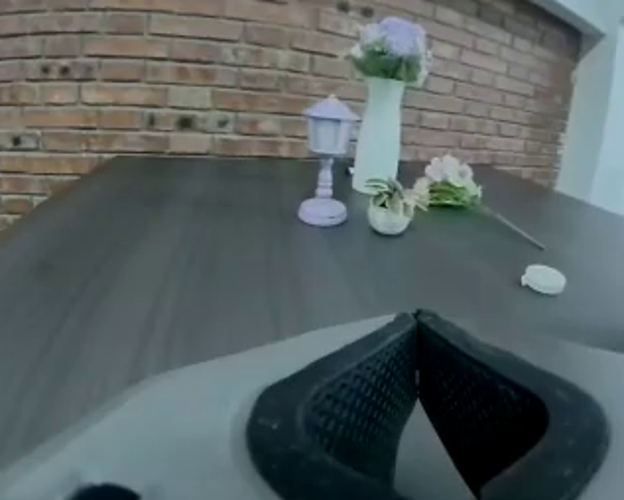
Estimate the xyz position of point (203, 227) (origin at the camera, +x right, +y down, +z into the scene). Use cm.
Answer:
(-15.1, -2.7, 43.0)

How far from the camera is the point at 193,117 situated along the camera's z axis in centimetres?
72.9

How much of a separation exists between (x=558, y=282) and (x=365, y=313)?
0.230 meters

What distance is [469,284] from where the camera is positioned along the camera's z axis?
31.4 cm

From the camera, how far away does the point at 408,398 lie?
0.356 feet

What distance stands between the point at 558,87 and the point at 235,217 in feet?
4.366

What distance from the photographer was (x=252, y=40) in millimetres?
653

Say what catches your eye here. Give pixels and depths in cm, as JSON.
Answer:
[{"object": "dark table", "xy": [160, 250], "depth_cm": 36.8}]

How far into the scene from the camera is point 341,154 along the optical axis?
0.423 m

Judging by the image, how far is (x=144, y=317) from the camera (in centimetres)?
27.0

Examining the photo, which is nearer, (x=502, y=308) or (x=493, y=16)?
(x=502, y=308)

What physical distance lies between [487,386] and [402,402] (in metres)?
0.040

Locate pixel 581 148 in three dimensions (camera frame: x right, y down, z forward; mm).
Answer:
(1159, -385, 892)

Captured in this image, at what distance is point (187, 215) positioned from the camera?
0.460 meters

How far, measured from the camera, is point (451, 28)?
68.3 cm

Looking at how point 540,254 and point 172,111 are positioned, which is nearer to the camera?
point 540,254

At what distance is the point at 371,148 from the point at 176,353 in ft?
1.547
